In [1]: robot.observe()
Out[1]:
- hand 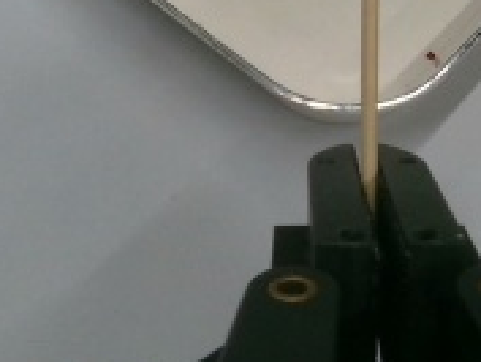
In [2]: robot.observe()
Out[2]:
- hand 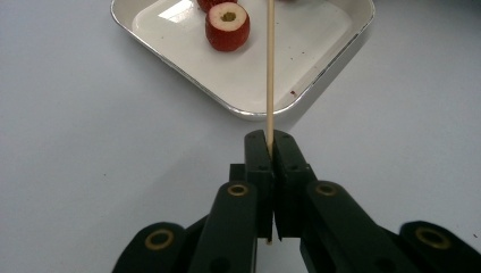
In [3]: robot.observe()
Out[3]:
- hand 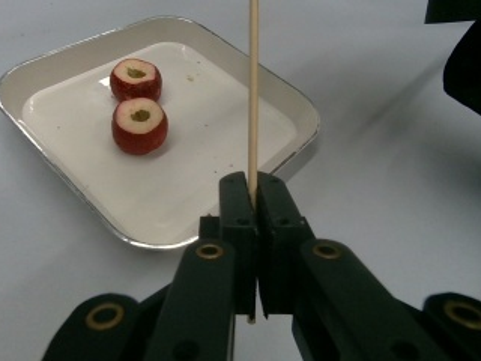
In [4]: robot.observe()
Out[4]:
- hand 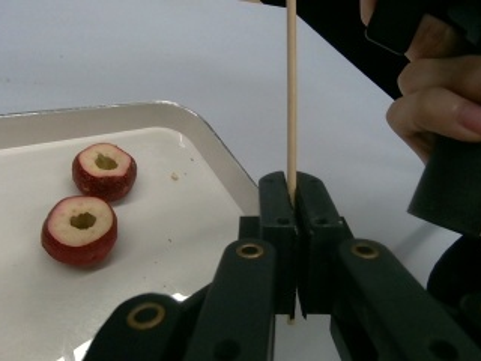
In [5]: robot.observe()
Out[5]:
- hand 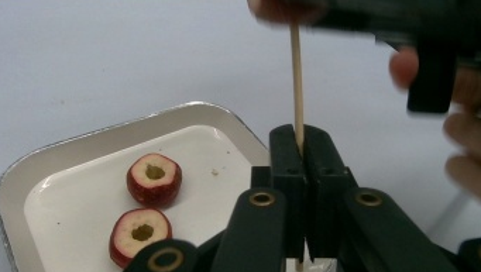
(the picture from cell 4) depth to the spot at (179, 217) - 0.190 m
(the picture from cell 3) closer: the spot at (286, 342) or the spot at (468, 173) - the spot at (286, 342)
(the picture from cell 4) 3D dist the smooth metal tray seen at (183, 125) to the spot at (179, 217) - 0.076 m
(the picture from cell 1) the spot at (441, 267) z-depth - 0.073 m
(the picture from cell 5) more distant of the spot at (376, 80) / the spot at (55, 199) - the spot at (376, 80)
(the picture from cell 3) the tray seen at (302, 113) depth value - 0.221 m
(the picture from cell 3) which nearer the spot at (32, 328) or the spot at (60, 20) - the spot at (32, 328)
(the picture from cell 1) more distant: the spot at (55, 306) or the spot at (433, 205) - the spot at (55, 306)
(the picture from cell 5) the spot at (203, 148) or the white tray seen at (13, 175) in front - the white tray seen at (13, 175)
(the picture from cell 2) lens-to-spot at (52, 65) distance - 0.166 m
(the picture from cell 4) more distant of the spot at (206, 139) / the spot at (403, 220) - the spot at (403, 220)
